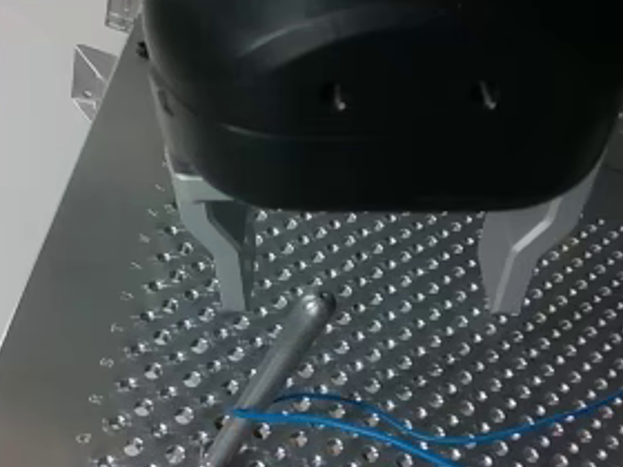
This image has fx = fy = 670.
Say the depth of the plain post located at (272,379). [cm]
24.4 centimeters

Depth of the surface at (232,452) from the viewer, in cm?
30.3 centimeters

In terms of distance from the camera, does the surface at (539,345) exceed the surface at (54,263)?
yes

Identify the one closer to the camera: the surface at (303,234) or the surface at (112,23).
the surface at (303,234)

From the camera's viewpoint, is the surface at (127,390) closer in than the surface at (288,296)?
yes

What's the as-the-crow-flies distance from the plain post located at (272,379) to the surface at (54,263), in cm?
17.4 centimeters

